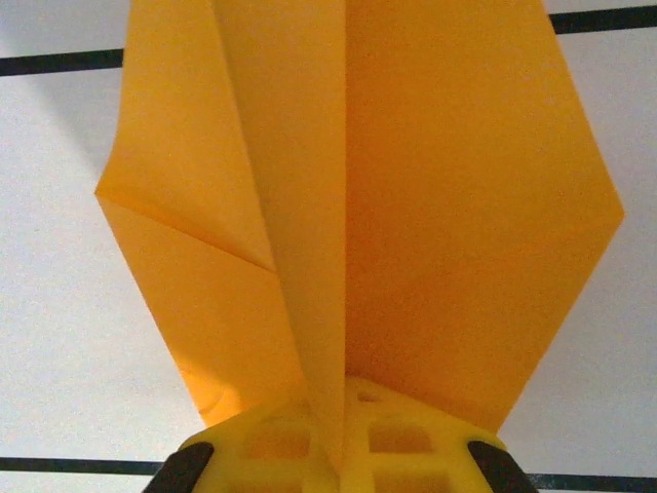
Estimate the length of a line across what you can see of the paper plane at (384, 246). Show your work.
Actual size ≈ 11.0 cm
Endpoints: (120, 246), (607, 246)
Size in pixels = 607 - 120 = 487 px
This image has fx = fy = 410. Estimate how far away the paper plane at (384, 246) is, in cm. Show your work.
Depth = focal length · actual size / size in pixels = 410 · 11.0 / 487 = 9.3 cm
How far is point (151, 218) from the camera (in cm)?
9.4
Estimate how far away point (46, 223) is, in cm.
9.8
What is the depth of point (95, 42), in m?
0.090
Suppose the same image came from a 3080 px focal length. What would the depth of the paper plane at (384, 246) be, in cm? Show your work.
Depth = focal length · actual size / size in pixels = 3080 · 11.0 / 487 = 69.6 cm
